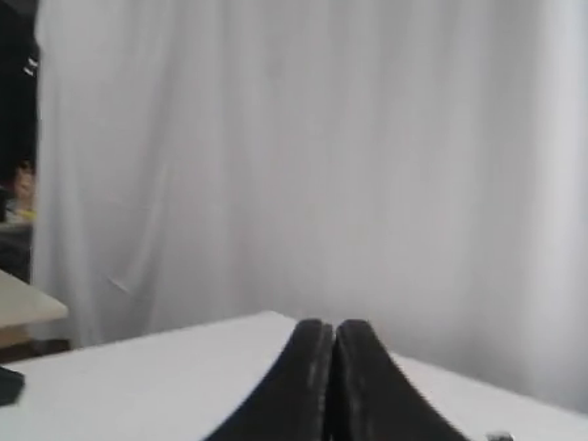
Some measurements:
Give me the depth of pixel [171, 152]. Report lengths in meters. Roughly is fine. 1.82 m
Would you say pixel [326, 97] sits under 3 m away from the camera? yep
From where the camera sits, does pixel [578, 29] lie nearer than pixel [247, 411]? nope
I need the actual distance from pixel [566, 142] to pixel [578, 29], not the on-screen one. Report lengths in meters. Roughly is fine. 0.14 m
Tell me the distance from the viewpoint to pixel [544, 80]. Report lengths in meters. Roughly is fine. 0.86 m
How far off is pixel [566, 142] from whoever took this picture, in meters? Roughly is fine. 0.84 m
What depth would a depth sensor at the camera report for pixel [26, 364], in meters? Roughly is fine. 1.04 m
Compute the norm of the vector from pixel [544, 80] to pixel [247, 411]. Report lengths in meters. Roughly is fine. 0.87 m
